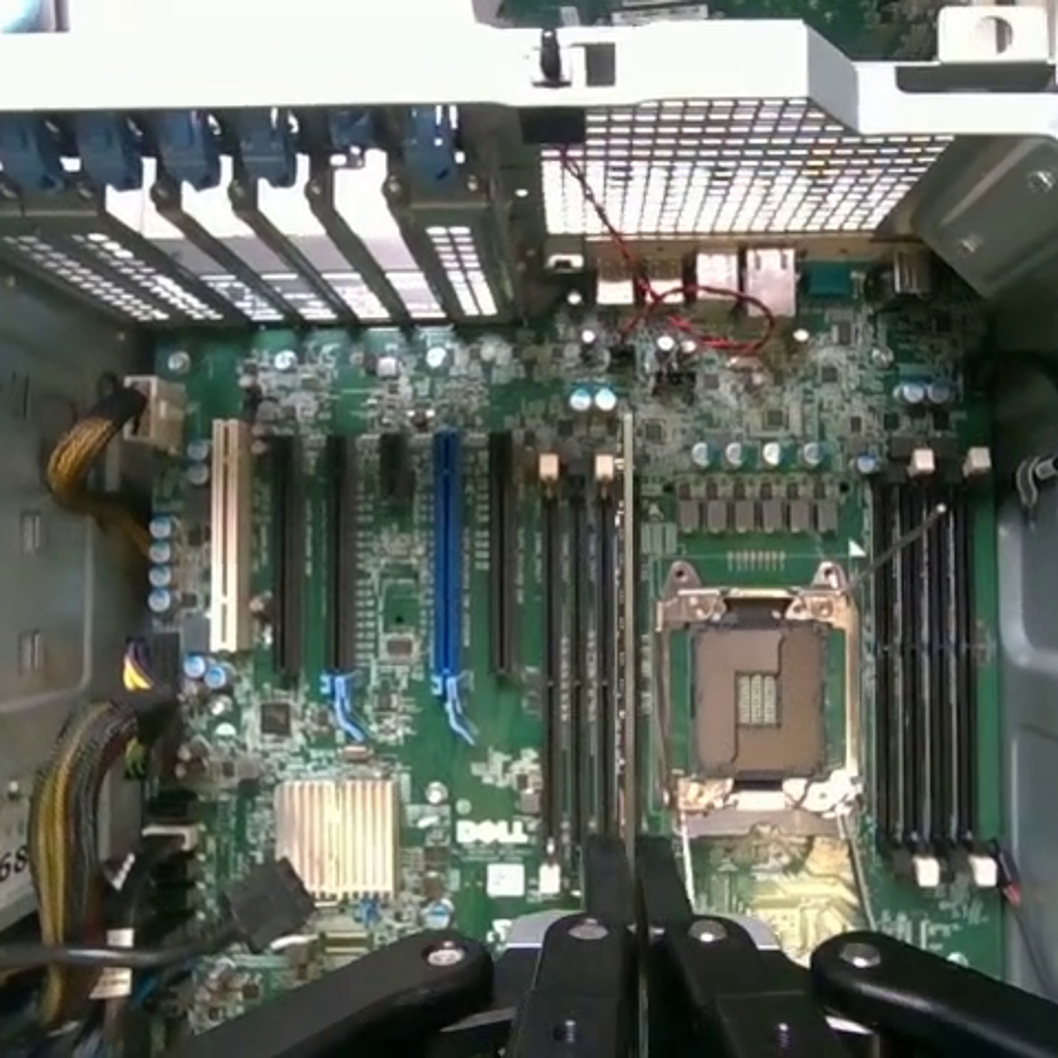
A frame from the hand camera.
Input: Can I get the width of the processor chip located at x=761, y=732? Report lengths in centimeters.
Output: 4.8
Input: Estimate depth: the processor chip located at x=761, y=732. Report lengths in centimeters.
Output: 32.6
